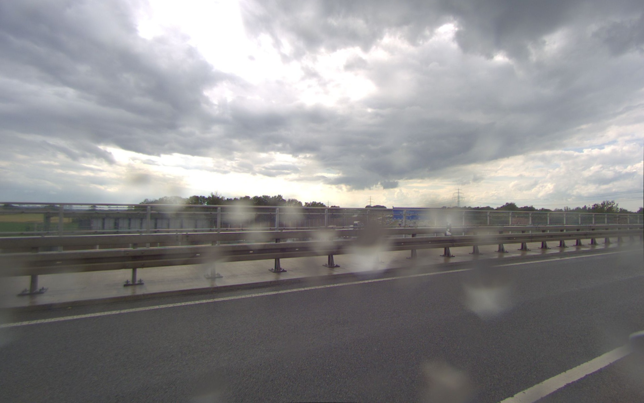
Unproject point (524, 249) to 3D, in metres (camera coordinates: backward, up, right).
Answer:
(-11.09, -1.46, 6.71)

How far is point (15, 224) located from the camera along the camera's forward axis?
738 centimetres

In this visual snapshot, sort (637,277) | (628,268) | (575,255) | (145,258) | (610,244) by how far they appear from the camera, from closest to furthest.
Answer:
(145,258) → (637,277) → (628,268) → (575,255) → (610,244)

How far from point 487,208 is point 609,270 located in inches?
320

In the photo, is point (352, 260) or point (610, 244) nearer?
point (352, 260)

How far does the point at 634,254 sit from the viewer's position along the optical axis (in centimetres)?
1097

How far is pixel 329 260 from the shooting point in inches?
304

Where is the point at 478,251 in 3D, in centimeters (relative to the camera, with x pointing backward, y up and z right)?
(-1016, -140, 473)

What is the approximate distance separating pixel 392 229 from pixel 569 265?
464 centimetres

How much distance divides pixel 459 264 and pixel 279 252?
4.59m

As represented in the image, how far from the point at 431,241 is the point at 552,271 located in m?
2.78

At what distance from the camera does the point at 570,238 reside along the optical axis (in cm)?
1372

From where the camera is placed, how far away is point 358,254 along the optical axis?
8.85m

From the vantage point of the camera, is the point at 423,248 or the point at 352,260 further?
the point at 423,248

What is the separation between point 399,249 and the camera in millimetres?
10131

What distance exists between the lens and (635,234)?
17.2 m

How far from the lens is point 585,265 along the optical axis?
8.67m

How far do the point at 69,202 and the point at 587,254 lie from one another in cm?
1482

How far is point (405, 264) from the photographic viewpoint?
7.82m

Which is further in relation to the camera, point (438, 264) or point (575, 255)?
point (575, 255)

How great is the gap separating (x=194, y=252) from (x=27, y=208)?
15.3 ft

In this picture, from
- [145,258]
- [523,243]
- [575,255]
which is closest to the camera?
[145,258]

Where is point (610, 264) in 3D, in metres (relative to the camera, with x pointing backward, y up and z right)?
(-8.82, -1.56, 7.65)
